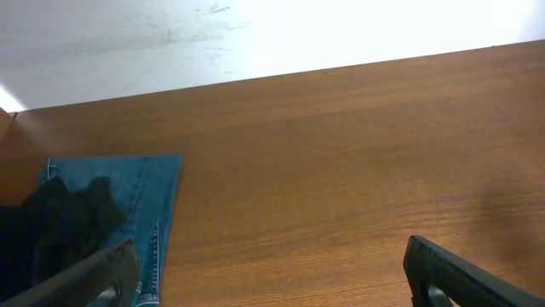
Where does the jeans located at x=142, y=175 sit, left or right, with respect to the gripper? Left
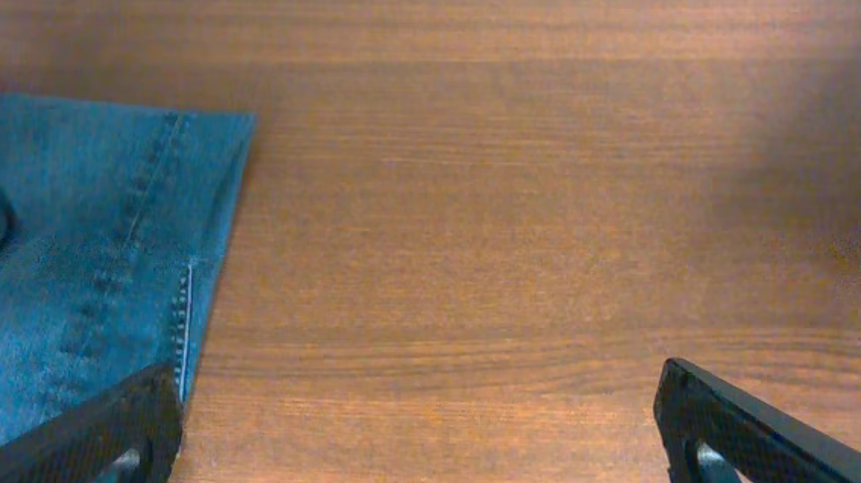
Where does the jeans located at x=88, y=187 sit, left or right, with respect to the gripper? Left
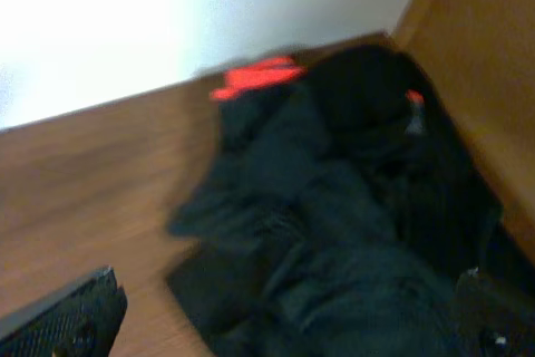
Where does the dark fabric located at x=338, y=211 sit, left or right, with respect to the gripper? Right
